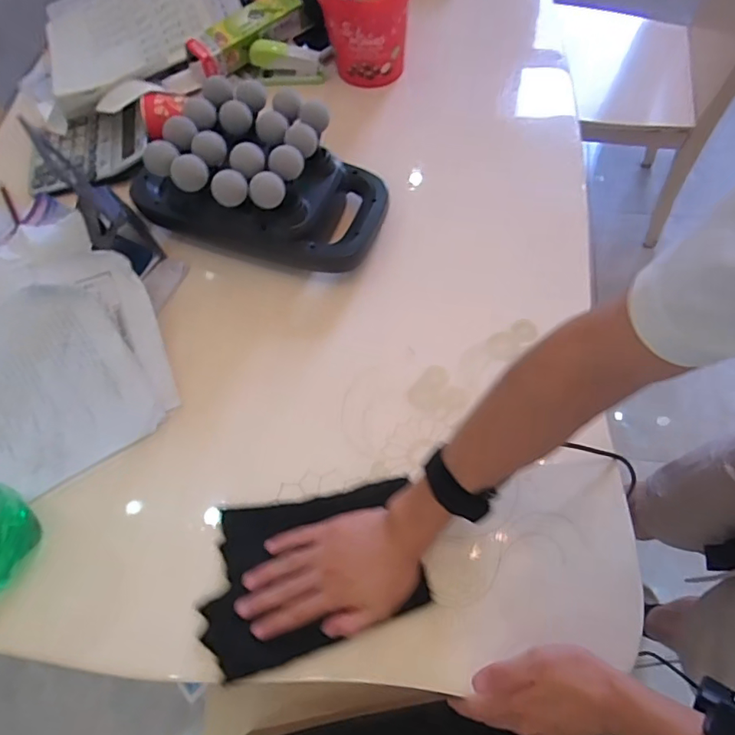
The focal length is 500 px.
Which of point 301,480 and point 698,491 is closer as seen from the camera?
point 301,480

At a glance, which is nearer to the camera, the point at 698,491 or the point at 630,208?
the point at 698,491

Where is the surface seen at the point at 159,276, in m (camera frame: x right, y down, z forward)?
(-0.260, -0.115, 0.642)

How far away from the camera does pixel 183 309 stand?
59.2 cm

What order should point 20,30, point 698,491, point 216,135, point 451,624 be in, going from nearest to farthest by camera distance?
point 451,624 → point 216,135 → point 698,491 → point 20,30

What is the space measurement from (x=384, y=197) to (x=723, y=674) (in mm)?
723

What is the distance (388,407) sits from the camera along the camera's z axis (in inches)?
21.16

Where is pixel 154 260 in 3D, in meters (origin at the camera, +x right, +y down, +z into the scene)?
(-0.265, -0.133, 0.638)

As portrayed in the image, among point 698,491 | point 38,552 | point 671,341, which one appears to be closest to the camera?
point 671,341

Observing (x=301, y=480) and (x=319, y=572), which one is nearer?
(x=319, y=572)

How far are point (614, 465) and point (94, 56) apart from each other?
95.0 centimetres

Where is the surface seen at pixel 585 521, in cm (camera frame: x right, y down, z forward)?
(21.1, 14.8, 46.5)

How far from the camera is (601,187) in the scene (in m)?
1.513

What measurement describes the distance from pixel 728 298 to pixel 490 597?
339 millimetres

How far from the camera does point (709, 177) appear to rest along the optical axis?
1.541 metres

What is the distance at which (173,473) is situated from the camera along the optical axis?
52.5 centimetres

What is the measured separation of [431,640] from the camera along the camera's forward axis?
17.18 inches

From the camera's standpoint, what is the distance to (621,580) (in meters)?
0.434

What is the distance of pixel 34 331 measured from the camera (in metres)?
0.564

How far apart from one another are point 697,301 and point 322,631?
38.7 centimetres

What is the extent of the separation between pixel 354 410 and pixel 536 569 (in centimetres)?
23.9

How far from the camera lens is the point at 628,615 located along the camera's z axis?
42.0 centimetres

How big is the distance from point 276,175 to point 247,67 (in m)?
0.368
